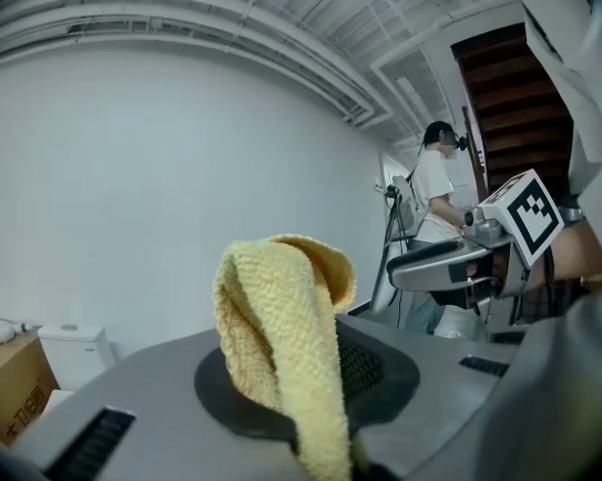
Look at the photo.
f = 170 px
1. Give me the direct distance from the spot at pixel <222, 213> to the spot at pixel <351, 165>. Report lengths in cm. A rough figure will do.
The straight-line distance between the spot at pixel <222, 213> and the spot at pixel <351, 165> is 147 centimetres.
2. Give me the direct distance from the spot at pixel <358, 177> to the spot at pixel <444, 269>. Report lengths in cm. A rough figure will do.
The straight-line distance between the spot at pixel <358, 177> and the spot at pixel <444, 269> is 190 centimetres.
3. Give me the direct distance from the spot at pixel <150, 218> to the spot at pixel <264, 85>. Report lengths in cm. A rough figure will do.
The straight-line distance between the spot at pixel <150, 218> and the spot at pixel <264, 85> is 138 centimetres.
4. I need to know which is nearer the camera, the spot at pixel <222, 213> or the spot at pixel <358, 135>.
Weighing the spot at pixel <222, 213> against the spot at pixel <358, 135> for camera distance, the nearer is the spot at pixel <222, 213>.
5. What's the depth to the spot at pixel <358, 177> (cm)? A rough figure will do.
The z-distance from the camera to the spot at pixel <358, 177> is 179 centimetres.
